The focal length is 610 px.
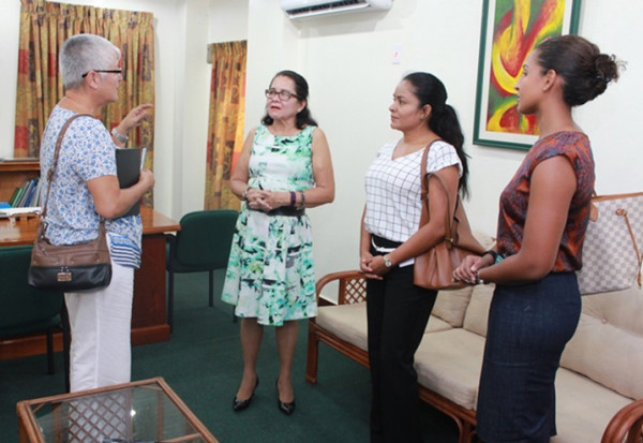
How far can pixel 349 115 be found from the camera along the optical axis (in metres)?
4.18

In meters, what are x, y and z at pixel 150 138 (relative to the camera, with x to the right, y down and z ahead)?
(-1.67, -0.80, 5.97)

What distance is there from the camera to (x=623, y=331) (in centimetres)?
232

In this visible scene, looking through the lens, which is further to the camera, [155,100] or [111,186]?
[155,100]

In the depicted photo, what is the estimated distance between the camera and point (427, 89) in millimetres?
2186

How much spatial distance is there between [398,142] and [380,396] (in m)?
0.98

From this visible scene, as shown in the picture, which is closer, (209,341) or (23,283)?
(23,283)

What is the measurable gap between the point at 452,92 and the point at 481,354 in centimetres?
150

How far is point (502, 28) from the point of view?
120 inches

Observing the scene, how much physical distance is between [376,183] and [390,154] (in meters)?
0.13

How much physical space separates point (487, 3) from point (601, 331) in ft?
5.65

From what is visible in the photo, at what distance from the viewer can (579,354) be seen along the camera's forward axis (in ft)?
7.93

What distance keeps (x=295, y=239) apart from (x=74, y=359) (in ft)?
3.26

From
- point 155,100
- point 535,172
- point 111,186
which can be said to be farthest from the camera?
point 155,100

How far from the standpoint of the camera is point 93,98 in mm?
2000

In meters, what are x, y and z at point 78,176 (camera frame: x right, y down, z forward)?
(-0.77, -0.14, 1.94)

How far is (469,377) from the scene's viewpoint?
7.66 feet

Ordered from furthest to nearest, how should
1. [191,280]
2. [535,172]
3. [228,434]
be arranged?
[191,280] > [228,434] > [535,172]

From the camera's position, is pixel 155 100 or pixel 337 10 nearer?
pixel 337 10

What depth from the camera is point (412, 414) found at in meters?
2.27

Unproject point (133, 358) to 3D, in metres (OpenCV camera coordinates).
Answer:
(-1.03, 0.75, 3.37)

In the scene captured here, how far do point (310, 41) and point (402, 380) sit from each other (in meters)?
3.01

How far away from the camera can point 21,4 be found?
5.16 m
